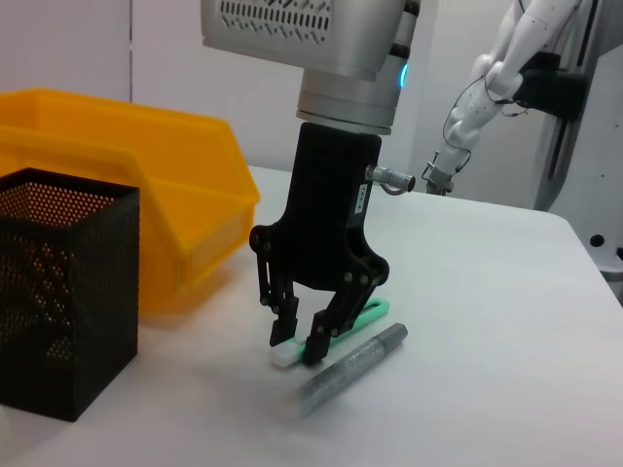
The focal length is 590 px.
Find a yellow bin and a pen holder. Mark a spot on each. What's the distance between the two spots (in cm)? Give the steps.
Yellow bin: at (182, 158), depth ≈ 49.9 cm
Pen holder: at (68, 228), depth ≈ 27.2 cm
Gap across the image ≈ 6.2 cm
Depth gap = 49.9 - 27.2 = 22.7 cm
Straight-line distance = √(gap across the image² + depth gap²) = √(6.2² + 22.7²) = 23.5 cm
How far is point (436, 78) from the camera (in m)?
2.371
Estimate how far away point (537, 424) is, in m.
0.350
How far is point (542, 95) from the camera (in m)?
1.846
